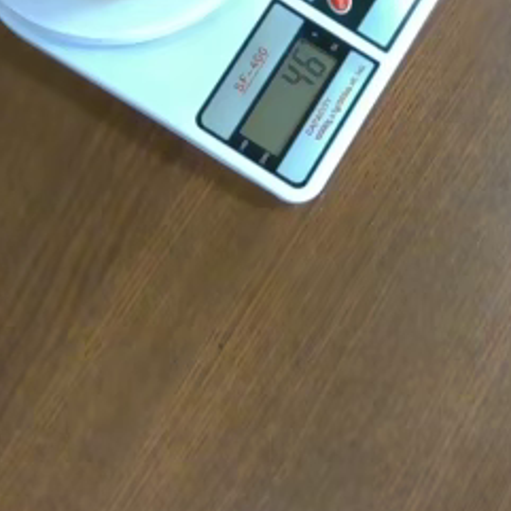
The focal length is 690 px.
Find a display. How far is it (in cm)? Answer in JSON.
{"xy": [302, 79], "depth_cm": 30.4}
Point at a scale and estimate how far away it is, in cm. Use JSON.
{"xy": [249, 51], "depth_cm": 30.4}
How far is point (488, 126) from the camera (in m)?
0.315
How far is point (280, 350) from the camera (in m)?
0.299
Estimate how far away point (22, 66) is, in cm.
33.1
